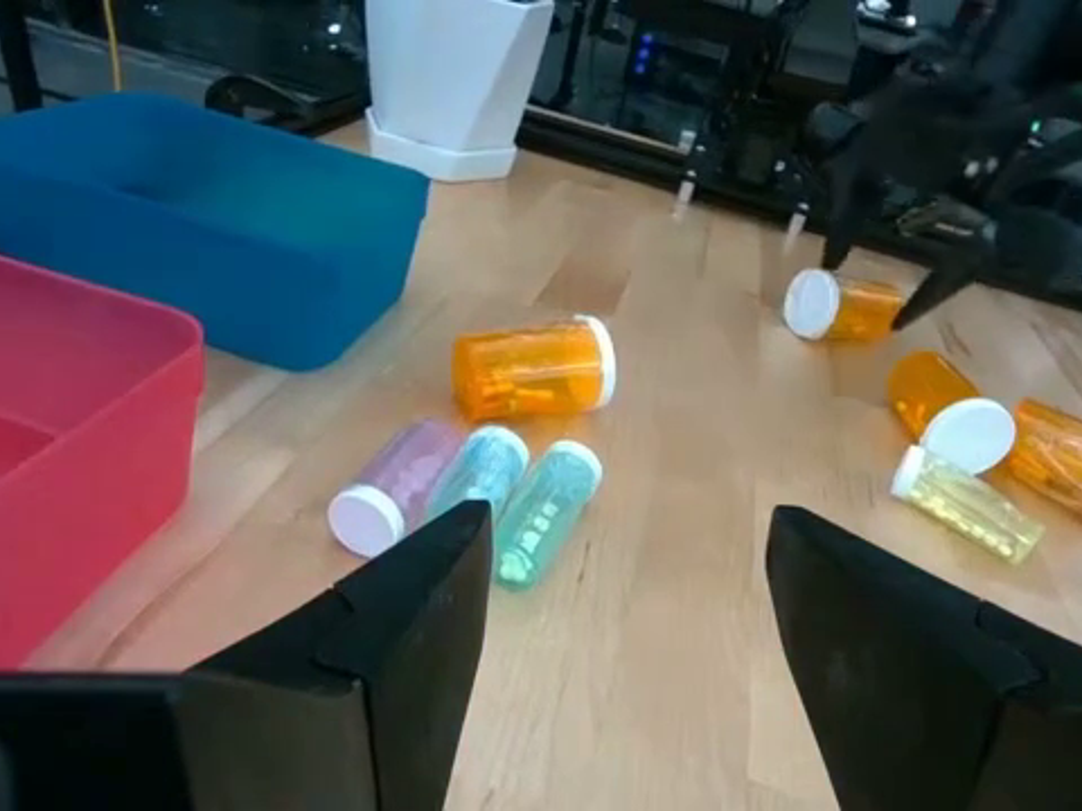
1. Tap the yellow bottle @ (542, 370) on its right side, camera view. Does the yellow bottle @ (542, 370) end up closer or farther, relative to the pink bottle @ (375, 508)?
closer
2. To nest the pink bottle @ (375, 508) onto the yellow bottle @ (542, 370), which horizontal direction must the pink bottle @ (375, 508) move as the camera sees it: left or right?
right
